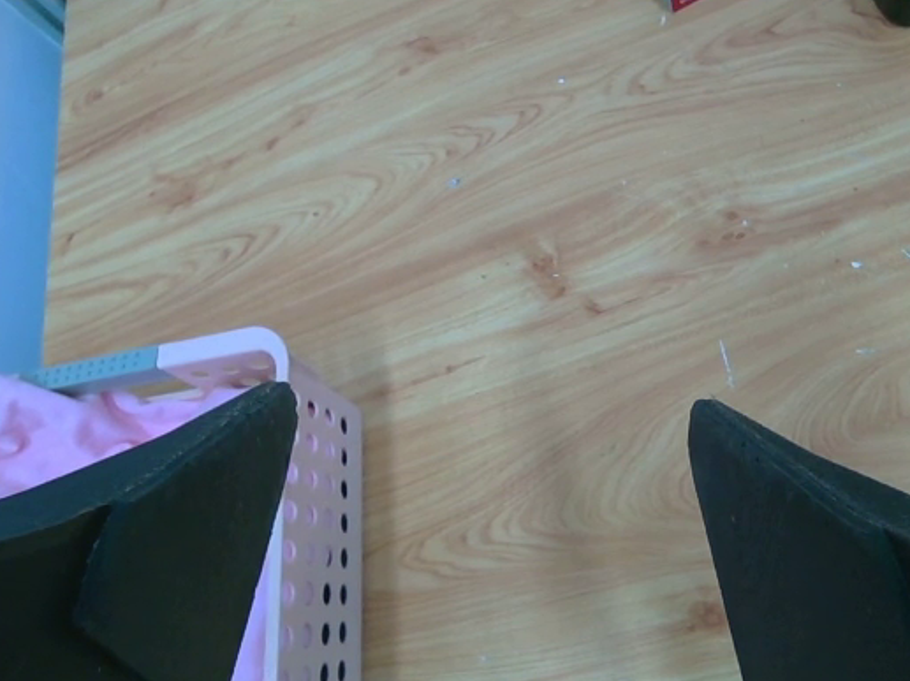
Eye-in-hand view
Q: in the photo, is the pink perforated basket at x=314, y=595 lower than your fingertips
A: yes
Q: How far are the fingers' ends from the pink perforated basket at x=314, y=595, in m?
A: 0.163
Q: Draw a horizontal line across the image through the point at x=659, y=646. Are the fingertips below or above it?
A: above
